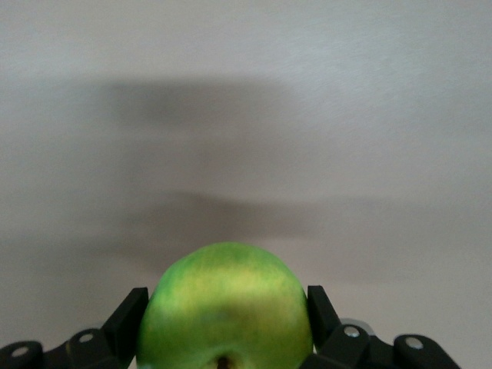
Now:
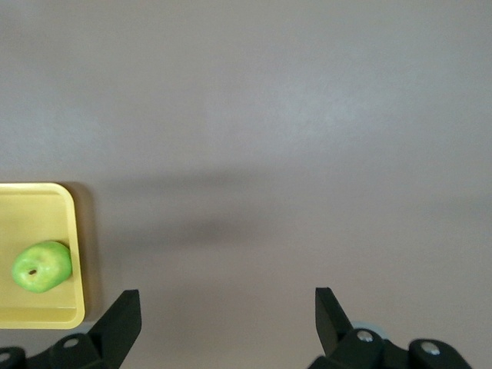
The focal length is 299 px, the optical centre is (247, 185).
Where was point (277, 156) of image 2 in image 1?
[260, 191]
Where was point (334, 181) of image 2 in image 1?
[366, 251]
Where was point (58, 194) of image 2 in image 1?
out of view
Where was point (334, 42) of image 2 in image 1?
out of view
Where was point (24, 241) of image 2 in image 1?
out of view
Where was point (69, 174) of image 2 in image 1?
out of view
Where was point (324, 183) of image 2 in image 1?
[346, 251]
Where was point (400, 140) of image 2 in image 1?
out of view
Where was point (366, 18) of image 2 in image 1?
out of view
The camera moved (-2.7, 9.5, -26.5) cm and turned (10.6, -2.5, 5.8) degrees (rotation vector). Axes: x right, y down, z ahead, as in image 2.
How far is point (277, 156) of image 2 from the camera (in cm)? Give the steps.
Match in image 1: (260, 191)
Lens distortion: small
With the camera's turn undone = (260, 191) rotated by (-10.6, 2.5, -5.8) degrees = (277, 245)
Disparity in y = 245 - 156 = 89 px
Pixels from centre = 245 - 185 = 60 px
Depth = (focal length * move down - pixels from centre * move ahead) / disparity = (299 * 9.5 - 60 * (-26.5)) / 89 = (2840.5 - (-1590)) / 89 = 4430.5 / 89 = 49.8 cm
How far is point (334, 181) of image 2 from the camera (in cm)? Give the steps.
Match in image 1: (366, 251)
Lens distortion: small
With the camera's turn undone = (366, 251) rotated by (-10.6, 2.5, -5.8) degrees = (398, 300)
Disparity in y = 300 - 181 = 119 px
Pixels from centre = 300 - 185 = 115 px
Depth = (focal length * move down - pixels from centre * move ahead) / disparity = (299 * 9.5 - 115 * (-26.5)) / 119 = (2840.5 - (-3047.5)) / 119 = 5888 / 119 = 49.5 cm
